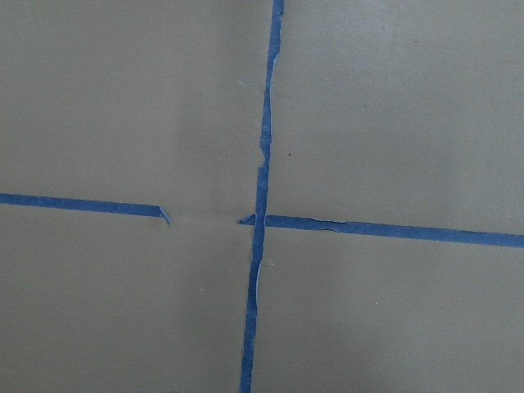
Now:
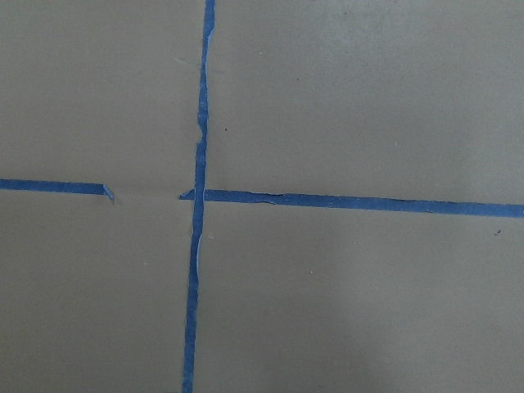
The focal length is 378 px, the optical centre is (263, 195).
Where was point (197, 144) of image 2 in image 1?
[259, 168]
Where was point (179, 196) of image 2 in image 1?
[239, 221]
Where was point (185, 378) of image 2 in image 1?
out of view
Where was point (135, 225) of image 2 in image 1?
[192, 249]
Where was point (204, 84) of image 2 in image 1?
[268, 108]
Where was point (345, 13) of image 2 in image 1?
[415, 41]
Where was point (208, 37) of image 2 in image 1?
[273, 60]
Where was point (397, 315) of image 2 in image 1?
[465, 350]
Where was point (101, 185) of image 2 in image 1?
[157, 207]
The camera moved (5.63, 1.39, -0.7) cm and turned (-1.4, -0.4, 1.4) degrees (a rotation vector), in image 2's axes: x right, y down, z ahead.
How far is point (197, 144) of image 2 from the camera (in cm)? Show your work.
Same point in image 1: (259, 168)
Lens distortion: small
With the camera's turn undone = (259, 168) rotated by (1.4, 0.4, -1.4) degrees = (261, 159)
Parallax in x = 261 − 197 = 64 px
Pixels from centre = 261 − 263 = -2 px
Depth = (focal length × move right − pixels from centre × move ahead) / parallax = (378 × 5.63 − (-2) × (-0.7)) / 64 = (2128.14 − 1.4) / 64 = 2126.74 / 64 = 33.2 cm
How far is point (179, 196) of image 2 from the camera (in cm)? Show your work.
Same point in image 1: (239, 221)
Lens distortion: small
With the camera's turn undone = (239, 221) rotated by (1.4, 0.4, -1.4) degrees = (242, 212)
Parallax in x = 242 − 179 = 63 px
Pixels from centre = 242 − 263 = -21 px
Depth = (focal length × move right − pixels from centre × move ahead) / parallax = (378 × 5.63 − (-21) × (-0.7)) / 63 = (2128.14 − 14.7) / 63 = 2113.44 / 63 = 33.5 cm
